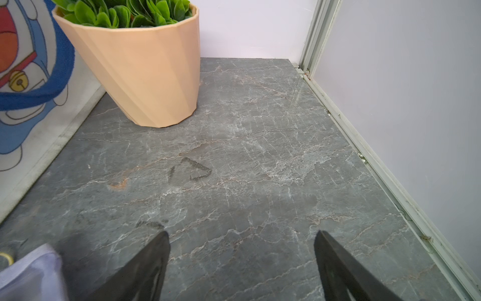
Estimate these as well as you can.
| the green plant along-axis offset from the fingertips (centimetres) | 13.1 |
| the green plant offset from gripper (L/R) (centimetres) | left 12.7 |
| Gripper-view vertical move to the green plant | up |
